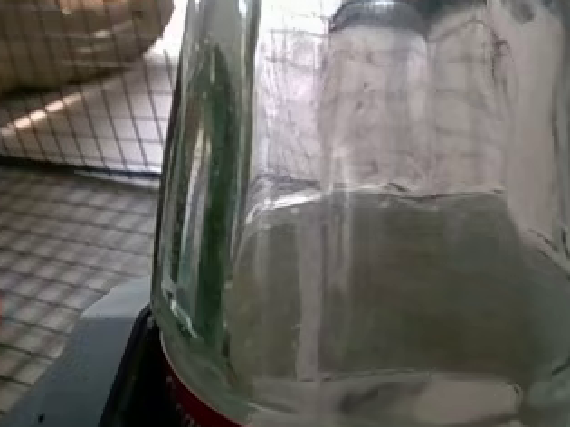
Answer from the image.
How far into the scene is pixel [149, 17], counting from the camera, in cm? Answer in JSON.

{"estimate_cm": 51}

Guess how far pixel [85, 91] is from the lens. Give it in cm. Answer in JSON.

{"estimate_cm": 46}

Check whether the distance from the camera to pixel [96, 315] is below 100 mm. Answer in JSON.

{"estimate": true}

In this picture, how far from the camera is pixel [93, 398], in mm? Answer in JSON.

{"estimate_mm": 64}

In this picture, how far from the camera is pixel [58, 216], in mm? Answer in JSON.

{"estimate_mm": 320}

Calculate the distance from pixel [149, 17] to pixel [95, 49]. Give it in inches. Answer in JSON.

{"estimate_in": 2}

